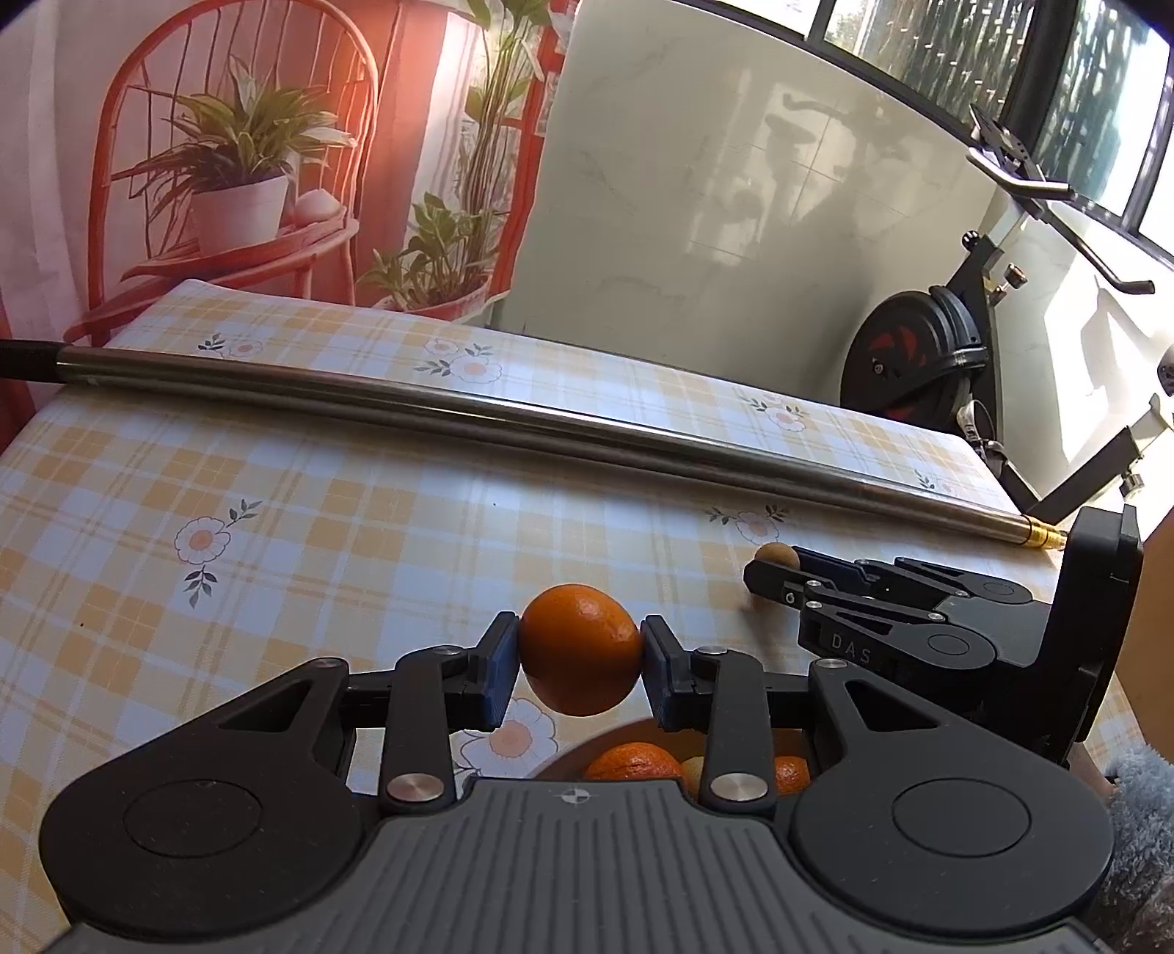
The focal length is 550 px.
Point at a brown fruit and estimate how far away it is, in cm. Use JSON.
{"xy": [580, 650], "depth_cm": 12.9}
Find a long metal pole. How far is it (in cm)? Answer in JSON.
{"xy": [499, 422], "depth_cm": 32.0}
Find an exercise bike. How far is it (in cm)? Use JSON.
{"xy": [923, 356], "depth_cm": 106.5}
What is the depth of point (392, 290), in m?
0.86
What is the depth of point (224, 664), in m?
0.19
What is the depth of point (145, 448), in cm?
25.4
